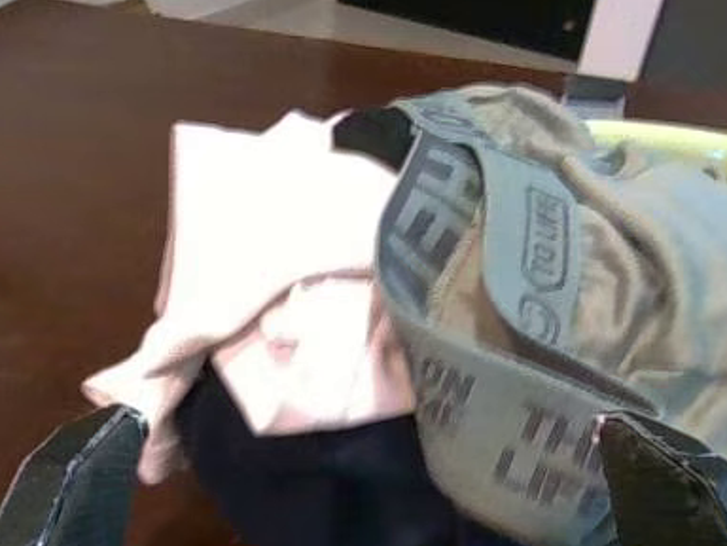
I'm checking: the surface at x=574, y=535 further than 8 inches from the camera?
nope
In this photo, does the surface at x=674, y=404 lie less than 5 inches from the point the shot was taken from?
nope
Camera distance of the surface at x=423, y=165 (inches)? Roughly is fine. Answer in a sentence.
The surface at x=423, y=165 appears at a camera distance of 9 inches.
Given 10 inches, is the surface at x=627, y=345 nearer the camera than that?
yep
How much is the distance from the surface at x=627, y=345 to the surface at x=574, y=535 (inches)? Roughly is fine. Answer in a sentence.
The direct distance between the surface at x=627, y=345 and the surface at x=574, y=535 works out to 2 inches.
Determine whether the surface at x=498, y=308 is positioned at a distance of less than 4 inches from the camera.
nope
